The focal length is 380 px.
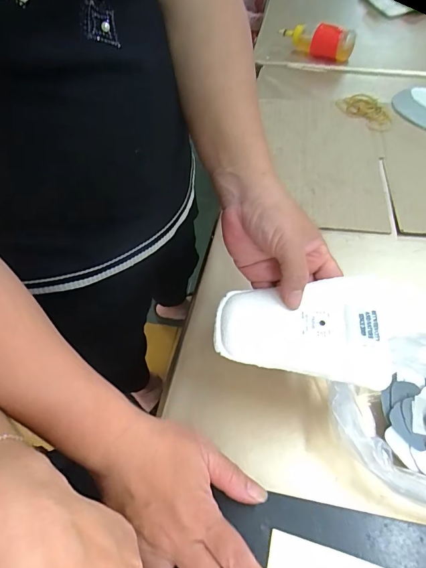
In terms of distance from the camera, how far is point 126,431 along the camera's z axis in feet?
0.886

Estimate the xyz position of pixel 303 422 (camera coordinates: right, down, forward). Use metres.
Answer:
(0.084, 0.129, 0.357)

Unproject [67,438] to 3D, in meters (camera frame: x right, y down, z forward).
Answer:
(-0.097, 0.104, 0.257)

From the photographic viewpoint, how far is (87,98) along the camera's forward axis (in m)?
0.277

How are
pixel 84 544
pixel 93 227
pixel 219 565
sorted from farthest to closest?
pixel 93 227
pixel 219 565
pixel 84 544

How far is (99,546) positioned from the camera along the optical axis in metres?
0.192

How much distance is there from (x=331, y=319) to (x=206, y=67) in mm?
233

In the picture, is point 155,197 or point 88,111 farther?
point 155,197

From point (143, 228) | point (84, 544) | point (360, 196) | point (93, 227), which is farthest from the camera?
point (360, 196)

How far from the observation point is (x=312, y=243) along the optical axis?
32.5 centimetres

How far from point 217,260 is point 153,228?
95 millimetres

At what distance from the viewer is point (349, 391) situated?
1.132ft

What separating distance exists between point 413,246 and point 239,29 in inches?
12.35

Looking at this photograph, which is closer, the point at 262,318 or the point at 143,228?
the point at 262,318

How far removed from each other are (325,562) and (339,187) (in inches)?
16.92

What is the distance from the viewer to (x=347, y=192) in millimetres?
521

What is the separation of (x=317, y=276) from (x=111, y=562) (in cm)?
25.0

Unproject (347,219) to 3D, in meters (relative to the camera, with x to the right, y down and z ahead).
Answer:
(0.173, -0.083, 0.494)

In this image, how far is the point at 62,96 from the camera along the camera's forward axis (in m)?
0.266

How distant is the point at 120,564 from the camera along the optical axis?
0.195 m

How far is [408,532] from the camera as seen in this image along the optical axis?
28.6 centimetres

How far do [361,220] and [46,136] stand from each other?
37.9cm

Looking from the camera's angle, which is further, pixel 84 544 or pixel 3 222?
pixel 3 222
